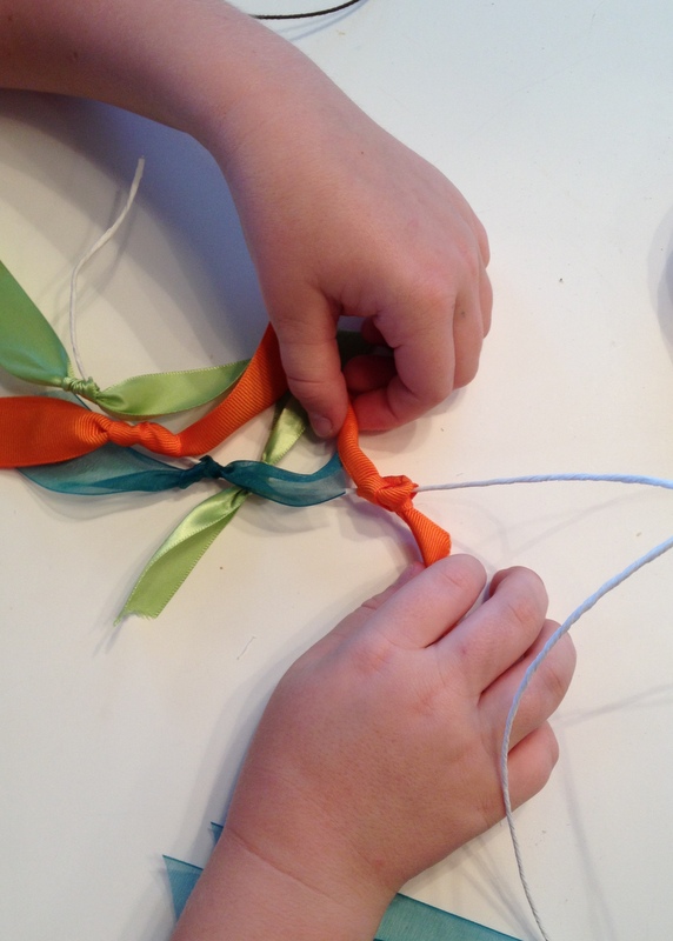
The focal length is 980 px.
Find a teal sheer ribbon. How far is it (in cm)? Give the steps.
Location: (167, 475)
Endpoints: (19, 468), (344, 482)
Size in pixels = √((344 − 19)² + (482 − 468)²) = 325 px
Real size ≈ 7.8 cm
Distance = focal length × real size / size in pixels = 980 × 7.8 / 325 = 23.5 cm
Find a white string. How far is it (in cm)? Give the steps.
Location: (91, 255)
Endpoints: (79, 373), (142, 157)
Size in pixels = √((142 − 79)² + (373 − 157)²) = 225 px
Real size ≈ 5.6 cm
Distance = focal length × real size / size in pixels = 980 × 5.6 / 225 = 24.4 cm
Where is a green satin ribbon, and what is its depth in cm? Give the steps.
Location: (205, 527)
Endpoints: (118, 621), (301, 409)
Size in pixels = √((301 − 118)² + (621 − 409)²) = 280 px
Real size ≈ 6.6 cm
Distance = focal length × real size / size in pixels = 980 × 6.6 / 280 = 23.1 cm
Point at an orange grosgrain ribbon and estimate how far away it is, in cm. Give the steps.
Location: (390, 493)
Endpoints: (339, 432), (444, 556)
Size in pixels = √((444 − 339)² + (556 − 432)²) = 162 px
Real size ≈ 3.8 cm
Distance = focal length × real size / size in pixels = 980 × 3.8 / 162 = 23.0 cm
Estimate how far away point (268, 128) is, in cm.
21.9
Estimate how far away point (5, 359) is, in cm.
23.8
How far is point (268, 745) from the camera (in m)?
0.214
